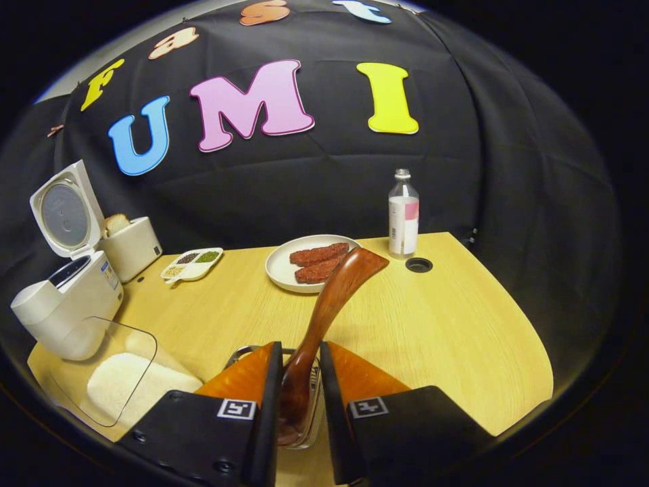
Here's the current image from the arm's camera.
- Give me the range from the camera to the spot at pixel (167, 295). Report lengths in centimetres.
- 38 cm
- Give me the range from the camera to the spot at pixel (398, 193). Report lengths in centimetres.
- 37 cm
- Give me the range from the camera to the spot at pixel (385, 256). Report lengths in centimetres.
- 44 cm
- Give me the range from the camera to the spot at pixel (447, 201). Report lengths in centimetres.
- 60 cm
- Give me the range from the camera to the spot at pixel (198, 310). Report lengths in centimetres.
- 33 cm
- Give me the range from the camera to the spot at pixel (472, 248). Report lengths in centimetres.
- 66 cm
